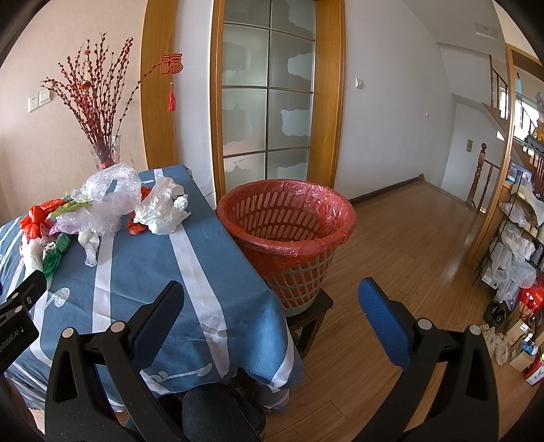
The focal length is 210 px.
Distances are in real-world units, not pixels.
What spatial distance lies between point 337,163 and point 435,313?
4.625ft

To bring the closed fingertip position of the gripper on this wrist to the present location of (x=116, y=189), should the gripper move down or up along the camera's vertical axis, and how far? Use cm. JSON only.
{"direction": "up", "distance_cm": 8.7}

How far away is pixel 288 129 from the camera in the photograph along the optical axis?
1617 mm

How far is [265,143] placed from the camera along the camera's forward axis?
1.57 m

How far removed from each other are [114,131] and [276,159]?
1258mm

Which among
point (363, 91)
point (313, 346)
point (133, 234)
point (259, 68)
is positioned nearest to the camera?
point (133, 234)

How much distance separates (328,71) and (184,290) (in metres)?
1.77

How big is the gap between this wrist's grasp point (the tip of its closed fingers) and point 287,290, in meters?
0.30

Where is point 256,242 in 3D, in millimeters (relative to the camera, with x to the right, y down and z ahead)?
(-23, 33, 320)

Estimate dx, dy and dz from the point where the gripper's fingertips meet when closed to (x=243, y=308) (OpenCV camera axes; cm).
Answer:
(-3.2, 6.0, 8.7)

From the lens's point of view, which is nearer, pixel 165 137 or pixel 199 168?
pixel 165 137

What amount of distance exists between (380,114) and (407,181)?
1498mm

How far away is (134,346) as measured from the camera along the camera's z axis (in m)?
0.05

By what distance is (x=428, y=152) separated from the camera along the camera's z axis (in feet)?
9.26

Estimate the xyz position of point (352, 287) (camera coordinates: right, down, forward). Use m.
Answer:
(0.502, 0.412, 1.185)

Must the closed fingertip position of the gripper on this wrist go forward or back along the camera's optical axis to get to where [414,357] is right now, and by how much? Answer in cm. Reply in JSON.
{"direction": "back", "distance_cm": 8.4}

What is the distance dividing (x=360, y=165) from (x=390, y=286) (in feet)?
3.99

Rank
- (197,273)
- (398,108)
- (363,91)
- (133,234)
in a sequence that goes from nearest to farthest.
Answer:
1. (197,273)
2. (133,234)
3. (363,91)
4. (398,108)

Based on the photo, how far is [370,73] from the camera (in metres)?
1.40

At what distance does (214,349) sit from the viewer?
0.701ft

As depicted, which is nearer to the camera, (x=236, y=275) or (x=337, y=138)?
(x=236, y=275)

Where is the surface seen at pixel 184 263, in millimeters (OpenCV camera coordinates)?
(-115, 56, 259)

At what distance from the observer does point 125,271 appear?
0.757ft

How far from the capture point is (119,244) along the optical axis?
0.28 meters

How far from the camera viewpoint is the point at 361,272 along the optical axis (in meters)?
1.29

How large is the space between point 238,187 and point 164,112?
70.8 centimetres

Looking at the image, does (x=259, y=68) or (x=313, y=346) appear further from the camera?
(x=259, y=68)
